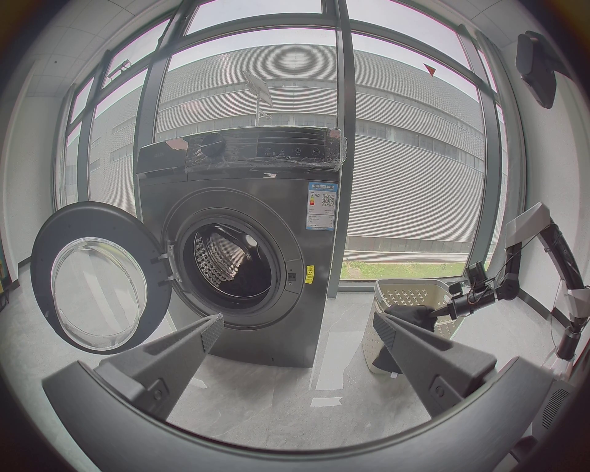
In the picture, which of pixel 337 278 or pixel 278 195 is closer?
pixel 278 195

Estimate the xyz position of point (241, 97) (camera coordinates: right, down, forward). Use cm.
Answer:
(-35.6, -92.8, 83.4)

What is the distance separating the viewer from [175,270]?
1.465ft

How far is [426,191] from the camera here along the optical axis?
0.91 metres

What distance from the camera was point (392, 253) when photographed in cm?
107.5

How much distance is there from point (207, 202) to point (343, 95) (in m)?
0.96

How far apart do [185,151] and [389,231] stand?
1.18 metres

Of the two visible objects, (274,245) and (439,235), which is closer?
(274,245)

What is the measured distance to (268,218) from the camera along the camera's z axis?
1.254 feet

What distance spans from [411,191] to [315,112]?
82.7 cm

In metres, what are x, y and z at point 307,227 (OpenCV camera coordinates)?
(0.032, -0.020, 0.379)

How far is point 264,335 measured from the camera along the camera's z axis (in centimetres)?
49.3

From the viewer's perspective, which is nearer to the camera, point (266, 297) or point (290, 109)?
point (266, 297)

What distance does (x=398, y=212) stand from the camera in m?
0.97

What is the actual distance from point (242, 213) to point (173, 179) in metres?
0.22

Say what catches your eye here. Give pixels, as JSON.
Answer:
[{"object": "drum", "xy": [230, 262]}]

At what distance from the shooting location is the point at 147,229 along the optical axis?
1.166 feet

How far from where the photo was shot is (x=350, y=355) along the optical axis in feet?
2.03
